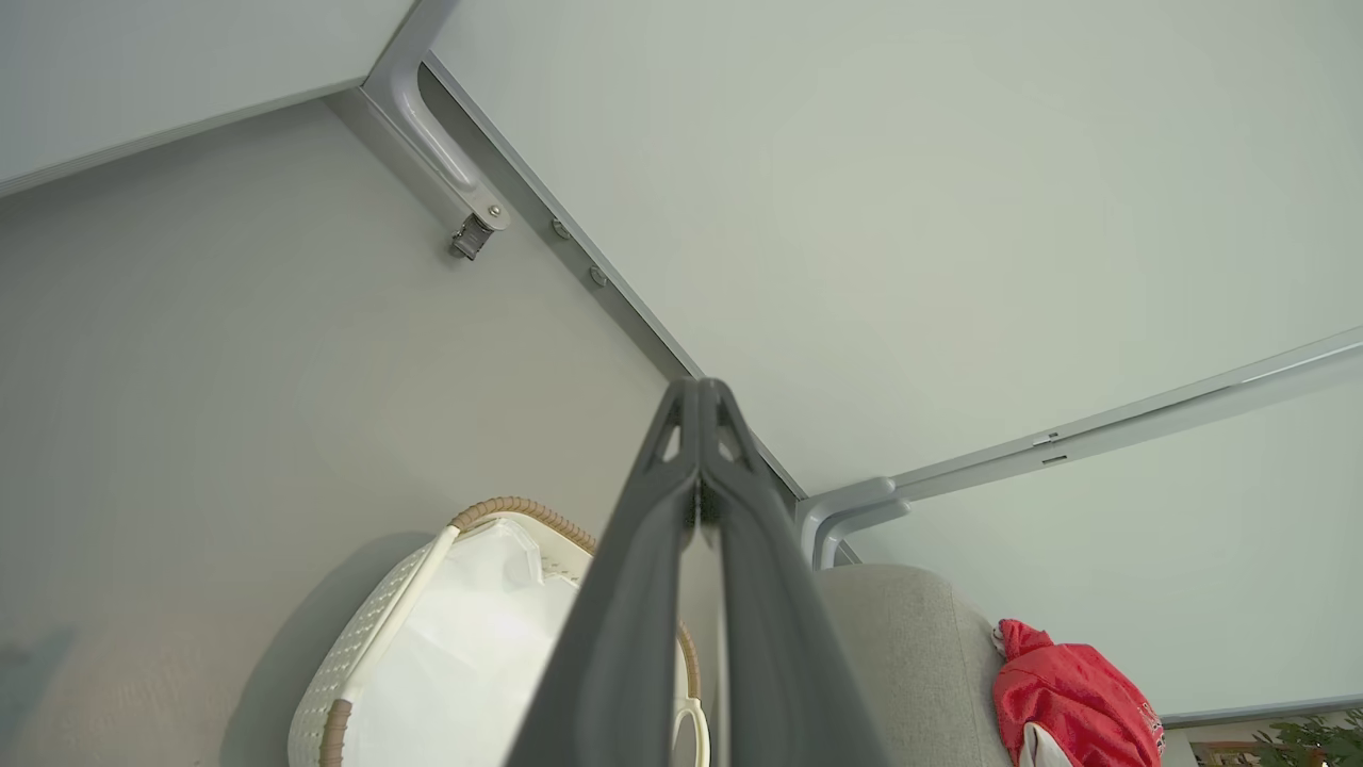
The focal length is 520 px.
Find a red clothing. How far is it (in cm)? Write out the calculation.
Location: (1076, 702)
Edges: (992, 692), (1142, 692)
Apparent size = 1142 - 992 = 150 px
Real size ~ 16.6 cm
Depth = focal length * real size / apparent size = 520 * 16.6 / 150 = 57.5 cm
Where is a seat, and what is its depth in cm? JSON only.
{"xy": [904, 662], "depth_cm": 60.9}
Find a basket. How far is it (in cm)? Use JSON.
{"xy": [366, 666], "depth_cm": 31.4}
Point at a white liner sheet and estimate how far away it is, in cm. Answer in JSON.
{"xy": [469, 651], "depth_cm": 45.4}
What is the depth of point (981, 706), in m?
0.56
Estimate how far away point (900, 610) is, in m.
0.67
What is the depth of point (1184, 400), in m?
0.74
